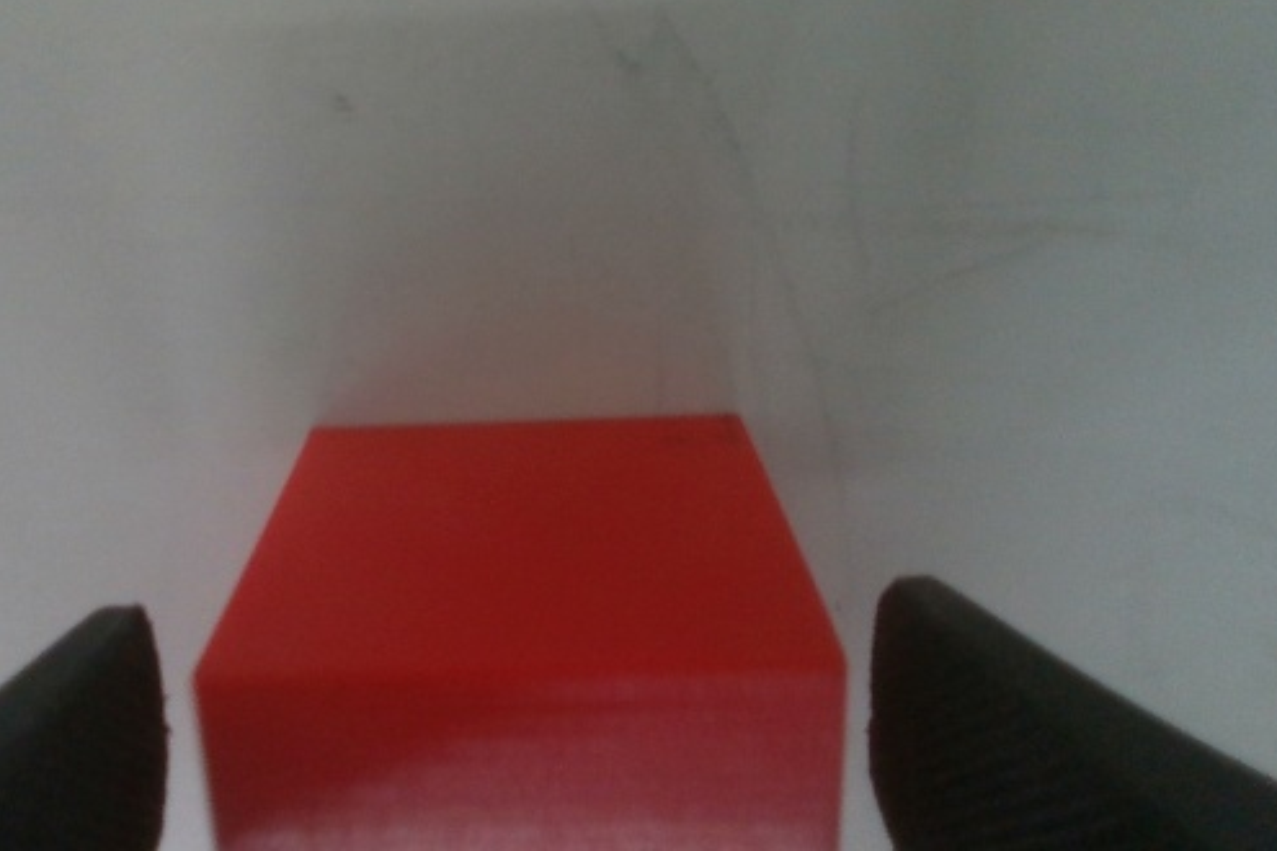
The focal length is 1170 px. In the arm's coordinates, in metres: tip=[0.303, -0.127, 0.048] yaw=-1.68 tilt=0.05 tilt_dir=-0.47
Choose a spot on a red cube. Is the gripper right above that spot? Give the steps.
Red cube: at (530, 607)
Spot straight below the gripper: (528, 691)
Offset right in the image ≈ 0.000 m
Offset up in the image ≈ 0.013 m
Image right, in the arm's axes = (cos(yaw), sin(yaw)) = (cos(-1.68), sin(-1.68)) = (-0.109, -0.994)
Image up, in the arm's axes = (-sin(yaw), cos(yaw)) = (0.994, -0.109)
Move = offset right * image right + offset up * image up = 0.000 * (-0.109, -0.994) + 0.013 * (0.994, -0.109) = (0.013, -0.001) m
Target = tip + move = (0.303, -0.127) + (0.013, -0.001) = (0.316, -0.128) m
Length of the move = sqrt(0.013^2 + (-0.001)^2) = 0.013 m
Lined up (within 0.02 m)? 0.013 < 0.02, so yes
